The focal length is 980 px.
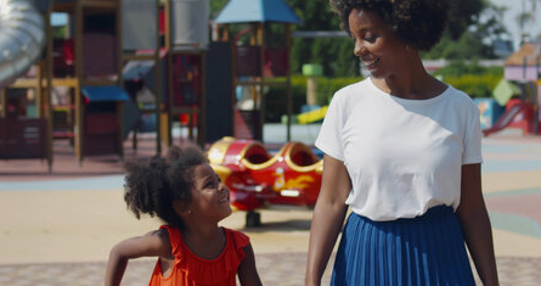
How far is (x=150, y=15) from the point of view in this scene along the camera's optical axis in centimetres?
2302

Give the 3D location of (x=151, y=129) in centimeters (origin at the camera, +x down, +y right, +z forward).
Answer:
(-45, -406, 3371)

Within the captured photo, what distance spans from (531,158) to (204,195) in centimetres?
2086

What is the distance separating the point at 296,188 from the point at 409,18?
751 cm

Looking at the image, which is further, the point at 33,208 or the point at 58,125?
the point at 58,125

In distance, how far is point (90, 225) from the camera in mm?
11340

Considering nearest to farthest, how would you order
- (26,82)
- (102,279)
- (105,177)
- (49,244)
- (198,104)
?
(102,279)
(49,244)
(105,177)
(26,82)
(198,104)

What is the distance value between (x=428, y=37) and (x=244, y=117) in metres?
25.2

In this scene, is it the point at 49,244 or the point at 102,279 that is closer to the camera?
the point at 102,279

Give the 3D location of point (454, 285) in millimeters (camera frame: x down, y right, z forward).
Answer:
(432, 557, 2952)

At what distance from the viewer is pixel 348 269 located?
9.94ft

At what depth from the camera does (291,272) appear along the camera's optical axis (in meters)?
8.08

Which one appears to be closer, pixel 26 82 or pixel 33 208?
pixel 33 208

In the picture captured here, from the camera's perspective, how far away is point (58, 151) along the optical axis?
26.5 metres

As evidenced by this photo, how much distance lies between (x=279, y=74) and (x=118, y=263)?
2643cm

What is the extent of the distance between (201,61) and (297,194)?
1599cm

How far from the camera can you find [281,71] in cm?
2967

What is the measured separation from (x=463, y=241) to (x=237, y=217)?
9353mm

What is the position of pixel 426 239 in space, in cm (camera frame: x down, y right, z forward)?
(29, 47, 294)

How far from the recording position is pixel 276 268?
825 cm

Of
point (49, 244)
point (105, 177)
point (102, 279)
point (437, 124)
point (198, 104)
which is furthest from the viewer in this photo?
point (198, 104)

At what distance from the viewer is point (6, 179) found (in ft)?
58.9

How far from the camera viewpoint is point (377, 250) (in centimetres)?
297
